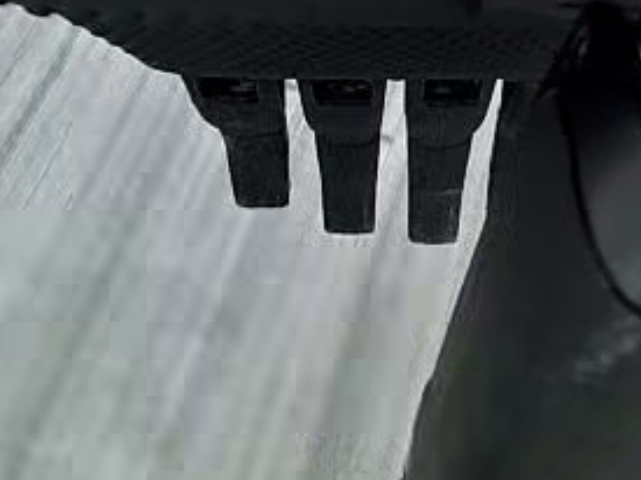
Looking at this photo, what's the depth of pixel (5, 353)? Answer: around 588 millimeters
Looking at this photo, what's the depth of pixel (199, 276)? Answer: around 641 millimeters
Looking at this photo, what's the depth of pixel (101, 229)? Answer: around 627 millimeters
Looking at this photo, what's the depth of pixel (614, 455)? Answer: around 60 millimeters
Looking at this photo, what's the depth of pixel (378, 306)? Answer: around 682 millimeters
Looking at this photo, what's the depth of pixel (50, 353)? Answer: around 596 millimeters
